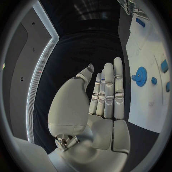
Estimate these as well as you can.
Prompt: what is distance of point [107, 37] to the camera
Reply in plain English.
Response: The photo places point [107, 37] at a depth of 771 mm.

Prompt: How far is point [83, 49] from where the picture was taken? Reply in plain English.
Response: Measured from the camera, point [83, 49] is 772 mm away.

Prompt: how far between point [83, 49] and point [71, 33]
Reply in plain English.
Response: The segment joining point [83, 49] and point [71, 33] has a length of 917 mm.

